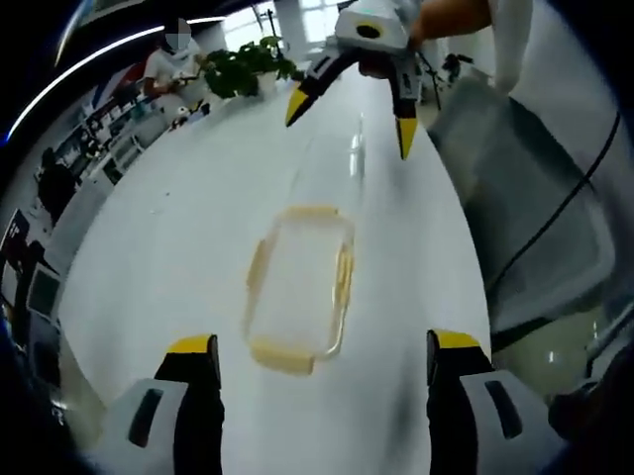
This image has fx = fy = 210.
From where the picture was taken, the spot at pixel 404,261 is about 23.1 cm away.
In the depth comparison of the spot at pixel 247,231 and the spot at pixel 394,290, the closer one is the spot at pixel 394,290.
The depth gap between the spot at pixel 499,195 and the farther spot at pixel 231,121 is 37.3 cm.
